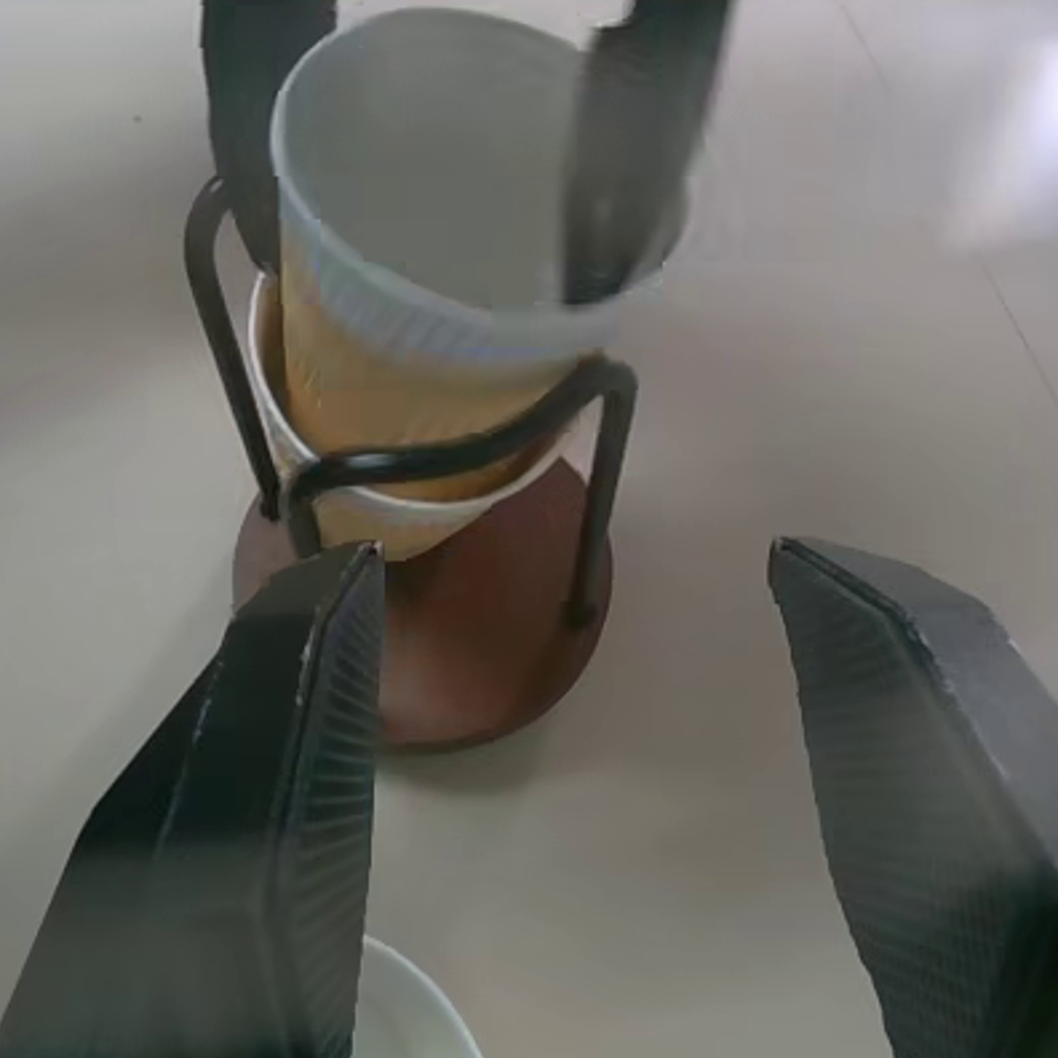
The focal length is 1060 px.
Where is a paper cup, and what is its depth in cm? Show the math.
Pixel: (423, 126)
Edge pixels: (447, 12), (478, 430)
Apparent size = √((478 − 447)² + (430 − 12)²) = 419 px
Actual size ≈ 7.3 cm
Depth = focal length × actual size ÷ apparent size = 1060 × 7.3 ÷ 419 = 18.5 cm
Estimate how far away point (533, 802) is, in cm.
28.8
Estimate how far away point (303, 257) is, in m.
0.179
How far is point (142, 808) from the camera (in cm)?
6.6
